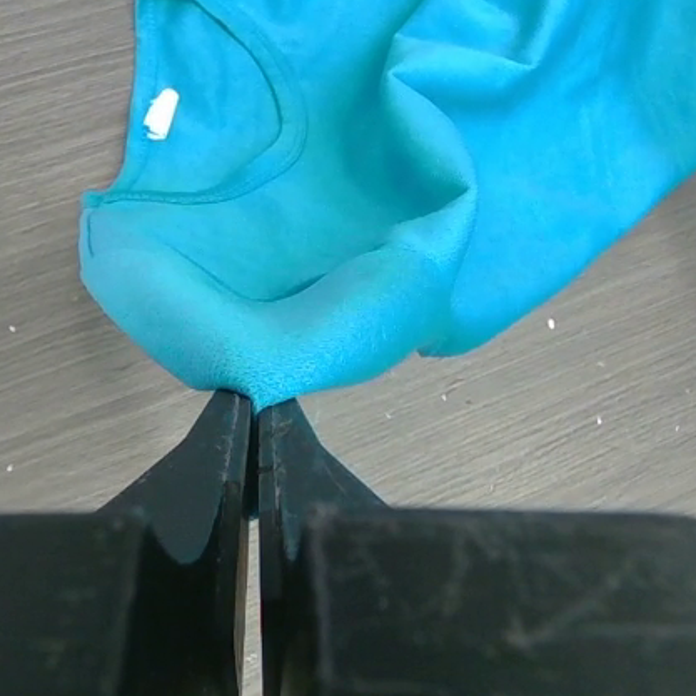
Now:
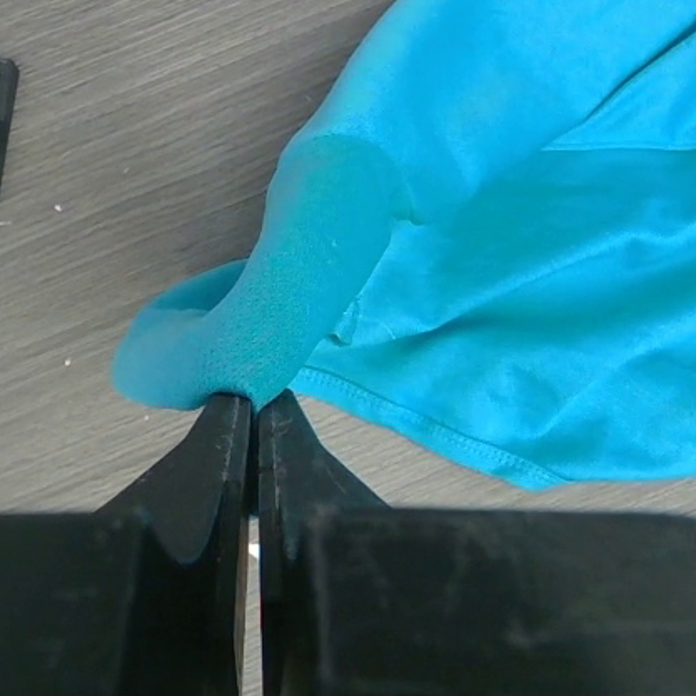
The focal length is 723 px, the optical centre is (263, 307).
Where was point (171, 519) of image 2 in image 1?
on the gripper
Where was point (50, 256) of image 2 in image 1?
[1, 370]
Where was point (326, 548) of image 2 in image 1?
on the gripper
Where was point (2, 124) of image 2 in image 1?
out of view
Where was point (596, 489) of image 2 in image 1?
hidden
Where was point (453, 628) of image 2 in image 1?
on the gripper
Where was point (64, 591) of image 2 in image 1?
on the gripper
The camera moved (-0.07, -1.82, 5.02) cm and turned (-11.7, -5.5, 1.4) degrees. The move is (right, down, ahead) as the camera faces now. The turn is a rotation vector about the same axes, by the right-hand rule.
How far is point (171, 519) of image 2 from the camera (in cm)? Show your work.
Match in image 1: it moves with the camera, so can't triangulate
Estimated depth ~ 7.8 cm
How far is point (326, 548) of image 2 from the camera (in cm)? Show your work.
Match in image 1: it moves with the camera, so can't triangulate
Estimated depth ~ 3.4 cm
